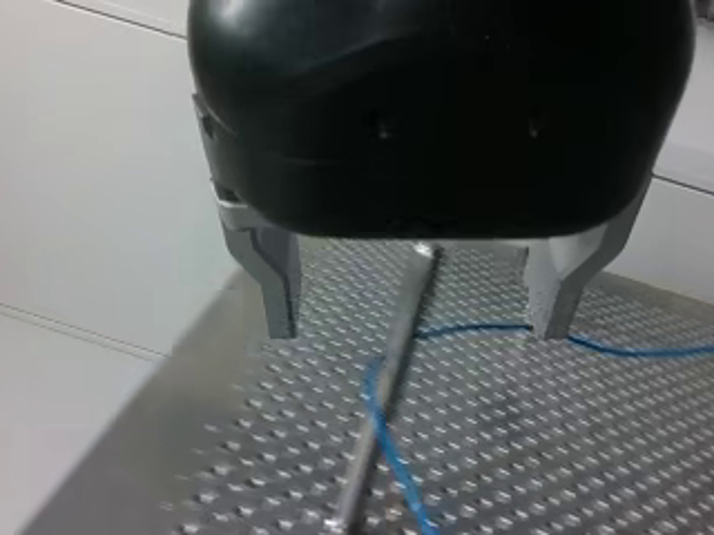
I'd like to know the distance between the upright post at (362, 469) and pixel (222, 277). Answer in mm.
Around 1107 millimetres, point to point.

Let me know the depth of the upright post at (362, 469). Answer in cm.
About 30.9 centimetres from the camera.

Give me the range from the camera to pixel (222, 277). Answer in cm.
137.9 centimetres or so.

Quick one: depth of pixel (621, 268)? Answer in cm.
Maybe 119.8 centimetres.

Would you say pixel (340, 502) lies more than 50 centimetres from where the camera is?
No

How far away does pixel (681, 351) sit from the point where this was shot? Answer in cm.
It's roughly 61.5 centimetres from the lens.

